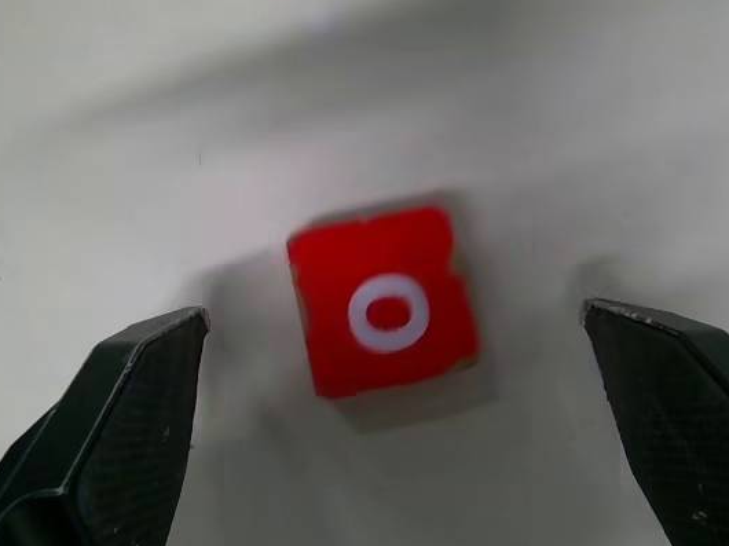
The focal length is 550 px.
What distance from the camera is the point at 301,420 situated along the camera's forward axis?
114 mm

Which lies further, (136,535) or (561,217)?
(561,217)

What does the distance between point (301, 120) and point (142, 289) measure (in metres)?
0.05

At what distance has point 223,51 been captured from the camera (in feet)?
0.41

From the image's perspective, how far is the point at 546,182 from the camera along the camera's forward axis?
0.13 m

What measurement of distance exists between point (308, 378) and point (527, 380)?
47 mm

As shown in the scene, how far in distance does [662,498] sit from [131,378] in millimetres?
76

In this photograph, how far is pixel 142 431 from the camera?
0.07 m

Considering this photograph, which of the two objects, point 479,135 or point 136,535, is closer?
point 136,535

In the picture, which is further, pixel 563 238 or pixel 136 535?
pixel 563 238

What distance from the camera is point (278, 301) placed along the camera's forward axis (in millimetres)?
119

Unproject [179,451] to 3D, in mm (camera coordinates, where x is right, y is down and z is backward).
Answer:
(-29, 28, -83)

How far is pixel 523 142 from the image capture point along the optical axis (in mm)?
127

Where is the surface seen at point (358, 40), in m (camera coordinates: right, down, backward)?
(-0.001, -0.055, -0.128)

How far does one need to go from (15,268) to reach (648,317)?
0.420 ft

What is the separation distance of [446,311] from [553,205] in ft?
0.13

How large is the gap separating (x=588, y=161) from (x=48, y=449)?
0.12m

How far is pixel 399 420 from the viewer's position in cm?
11.4

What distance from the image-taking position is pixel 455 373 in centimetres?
11.6

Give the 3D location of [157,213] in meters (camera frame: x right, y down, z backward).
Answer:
(-0.047, -0.013, -0.121)

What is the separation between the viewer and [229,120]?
12.5 centimetres
